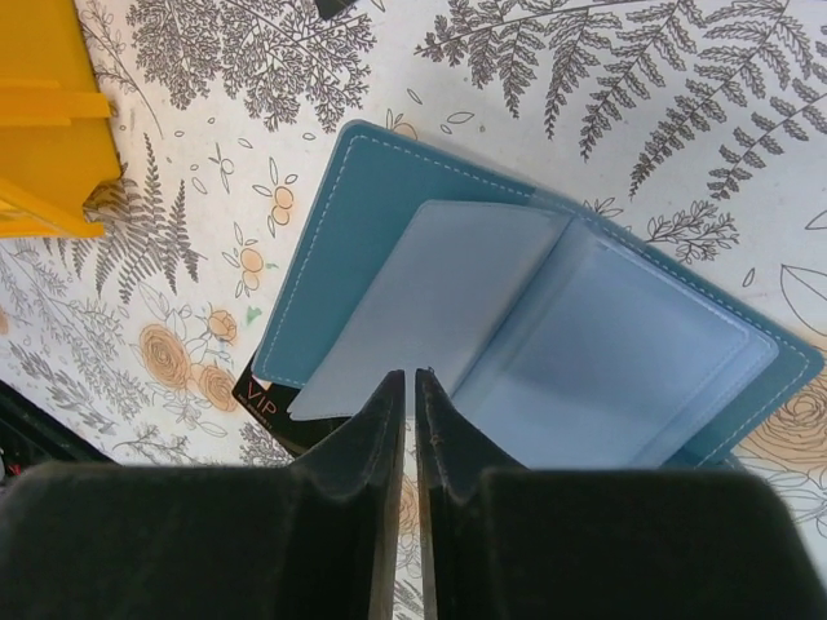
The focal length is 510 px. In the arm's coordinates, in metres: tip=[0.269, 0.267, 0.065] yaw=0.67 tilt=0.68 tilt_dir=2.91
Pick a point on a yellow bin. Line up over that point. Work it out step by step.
Yellow bin: pixel (58, 154)
Going straight down, the gripper lands at: (446, 349)
Offset right in the image ≈ -0.179 m
Offset up in the image ≈ 0.061 m
Image right, in the arm's axes = (cos(yaw), sin(yaw)) = (cos(0.67), sin(0.67)) = (0.784, 0.621)
Image up, in the arm's axes = (-sin(yaw), cos(yaw)) = (-0.621, 0.784)
Move = offset right * image right + offset up * image up = -0.179 * (0.784, 0.621) + 0.061 * (-0.621, 0.784) = (-0.178, -0.063) m
Target = tip + move = (0.269, 0.267) + (-0.178, -0.063) = (0.091, 0.204) m
Distance to move = sqrt((-0.178)^2 + (-0.063)^2) = 0.189 m
Already lined up (within 0.02 m)? 0.189 >= 0.02, so no
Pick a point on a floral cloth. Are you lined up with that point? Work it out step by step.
Floral cloth: pixel (667, 113)
Going straight down, the gripper lands at: (446, 349)
Offset right in the image ≈ 0.057 m
Offset up in the image ≈ 0.075 m
Image right, in the arm's axes = (cos(yaw), sin(yaw)) = (cos(0.67), sin(0.67)) = (0.784, 0.621)
Image up, in the arm's axes = (-sin(yaw), cos(yaw)) = (-0.621, 0.784)
Move = offset right * image right + offset up * image up = 0.057 * (0.784, 0.621) + 0.075 * (-0.621, 0.784) = (-0.002, 0.094) m
Target = tip + move = (0.269, 0.267) + (-0.002, 0.094) = (0.267, 0.361) m
Distance to move = sqrt((-0.002)^2 + 0.094^2) = 0.094 m
Lined up (within 0.02 m)? 0.094 >= 0.02, so no
